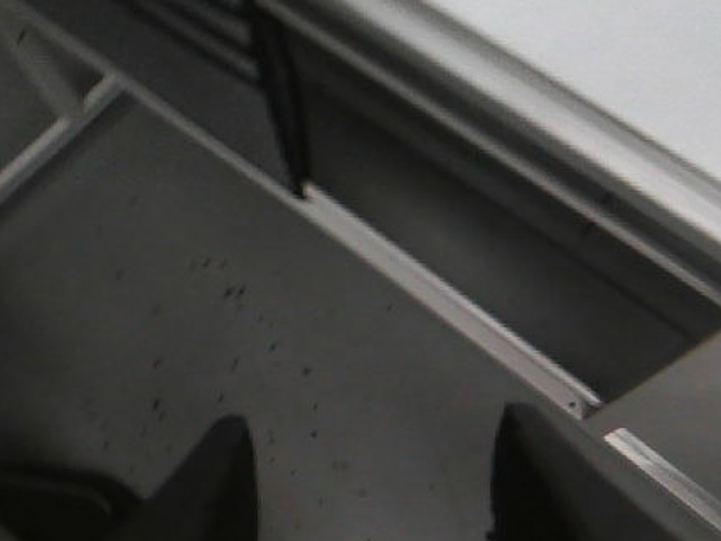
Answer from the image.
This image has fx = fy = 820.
the point at x=455, y=41 depth estimate - 0.306 meters.
the point at x=565, y=192 depth - 0.408 meters.
depth at the point at x=243, y=401 - 1.068 meters.
the point at x=209, y=186 camera depth - 1.170 meters.
proximity winner the point at x=538, y=354 vs the point at x=61, y=145 - The point at x=538, y=354.
depth of the point at x=197, y=385 - 1.079 meters.
